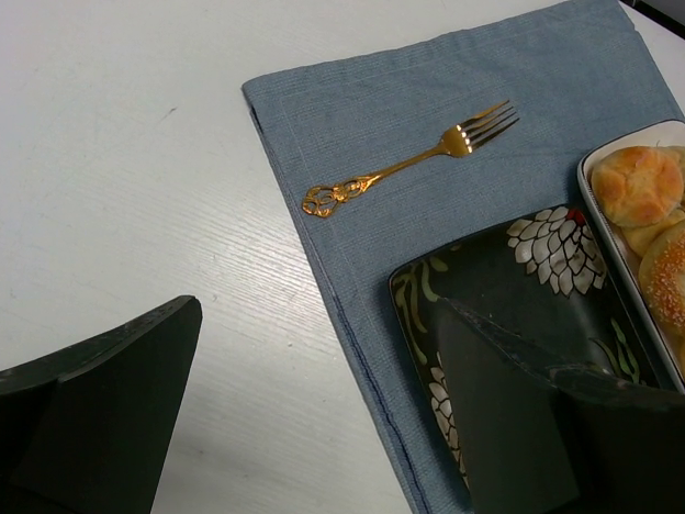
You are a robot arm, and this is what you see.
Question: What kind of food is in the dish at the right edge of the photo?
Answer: Bread rolls

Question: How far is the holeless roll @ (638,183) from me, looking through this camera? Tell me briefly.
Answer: About 351mm from the camera.

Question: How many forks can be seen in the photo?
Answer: There is one fork.

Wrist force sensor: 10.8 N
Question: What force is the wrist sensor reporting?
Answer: 10.8 N

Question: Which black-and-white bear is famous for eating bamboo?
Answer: The giant panda

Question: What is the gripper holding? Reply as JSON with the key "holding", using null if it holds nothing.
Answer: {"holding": null}

